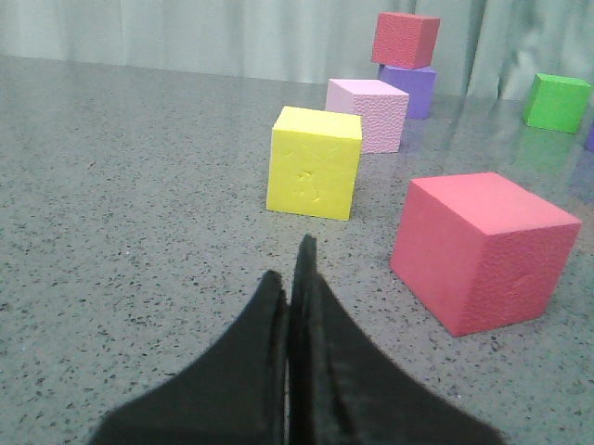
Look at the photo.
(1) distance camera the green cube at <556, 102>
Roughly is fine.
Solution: About 59 centimeters.
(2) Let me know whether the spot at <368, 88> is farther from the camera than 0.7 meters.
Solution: Nope.
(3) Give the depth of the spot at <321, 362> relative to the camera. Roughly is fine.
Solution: 8 centimeters, roughly.
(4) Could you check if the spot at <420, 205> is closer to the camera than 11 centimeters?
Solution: Nope.
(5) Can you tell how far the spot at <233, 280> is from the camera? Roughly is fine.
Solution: About 25 centimeters.
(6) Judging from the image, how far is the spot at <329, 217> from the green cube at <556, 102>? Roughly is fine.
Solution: That's roughly 44 centimeters.
